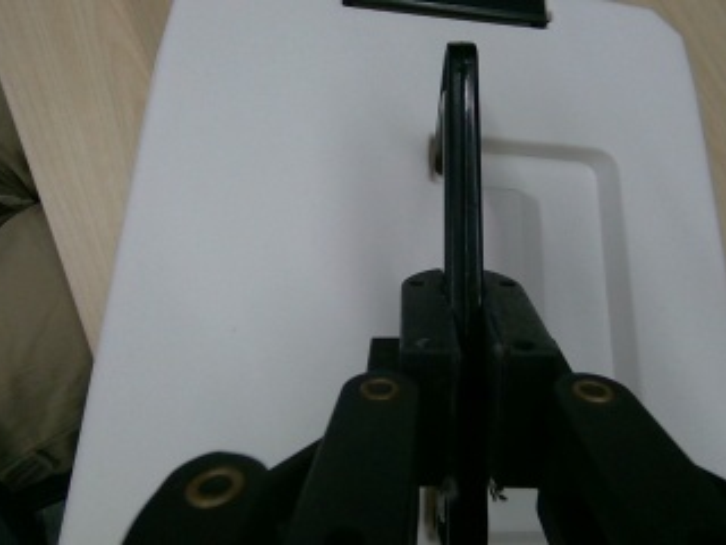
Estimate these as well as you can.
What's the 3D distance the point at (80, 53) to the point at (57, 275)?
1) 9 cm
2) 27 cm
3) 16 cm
3
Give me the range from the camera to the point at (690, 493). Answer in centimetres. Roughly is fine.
5 cm
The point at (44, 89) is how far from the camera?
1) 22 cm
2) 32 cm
2
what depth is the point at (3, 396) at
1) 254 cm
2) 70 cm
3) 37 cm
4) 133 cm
3
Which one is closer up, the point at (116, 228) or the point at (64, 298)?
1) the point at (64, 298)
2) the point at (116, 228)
2
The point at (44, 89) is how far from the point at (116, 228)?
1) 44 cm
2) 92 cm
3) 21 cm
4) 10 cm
4
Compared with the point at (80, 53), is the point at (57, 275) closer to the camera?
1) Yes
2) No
2
